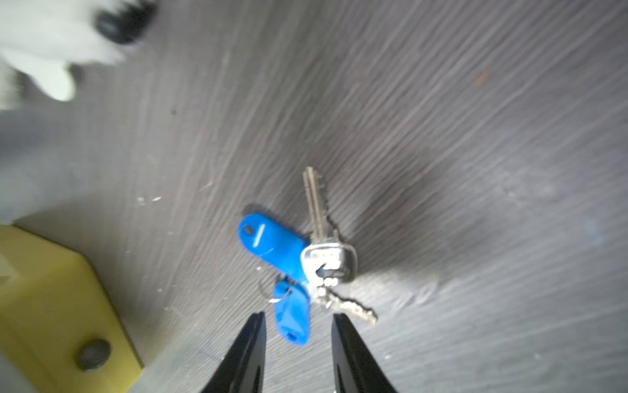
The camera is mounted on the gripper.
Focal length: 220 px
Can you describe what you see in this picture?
A bunch of metal keys with blue tags lies on a grey wood-grain surface in front of my black gripper fingers, with a yellow object and a fluffy white object partly in view at the left.
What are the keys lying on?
The keys are lying on a grey surface with a wood grain.
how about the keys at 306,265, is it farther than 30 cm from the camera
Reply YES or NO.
NO
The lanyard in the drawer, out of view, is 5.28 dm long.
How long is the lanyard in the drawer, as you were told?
5.28 dm
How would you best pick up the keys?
Close the fingers gently but firmly around the thick head of a key, then lift straight up.
